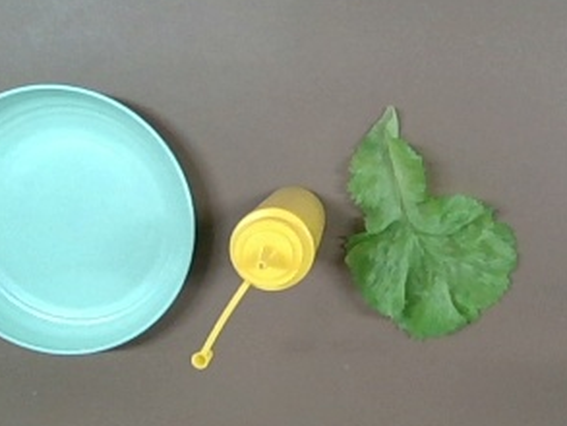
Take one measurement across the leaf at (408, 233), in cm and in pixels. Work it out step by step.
Real size ≈ 14.0 cm
Edge pixels: (351, 175), (482, 309)
Size in pixels = sqrt((482 - 351)^2 + (309 - 175)^2) = 187 px
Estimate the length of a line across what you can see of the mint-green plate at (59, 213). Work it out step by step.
Real size ≈ 19.7 cm
Edge pixels: (59, 86), (59, 353)
Size in pixels = 353 - 86 = 267 px
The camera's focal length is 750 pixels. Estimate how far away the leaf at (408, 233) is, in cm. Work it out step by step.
Distance = focal length * real size / size in pixels = 750 * 14.0 / 187 = 56.1 cm
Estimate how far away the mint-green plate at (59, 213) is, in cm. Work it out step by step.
Distance = focal length * real size / size in pixels = 750 * 19.7 / 267 = 55.3 cm
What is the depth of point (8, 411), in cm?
59.2
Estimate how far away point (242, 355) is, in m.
0.580
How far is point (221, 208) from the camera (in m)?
0.562
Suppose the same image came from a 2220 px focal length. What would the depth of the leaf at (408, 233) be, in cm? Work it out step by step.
Distance = focal length * real size / size in pixels = 2220 * 14.0 / 187 = 166.2 cm
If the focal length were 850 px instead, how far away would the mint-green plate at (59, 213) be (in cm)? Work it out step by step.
Distance = focal length * real size / size in pixels = 850 * 19.7 / 267 = 62.7 cm
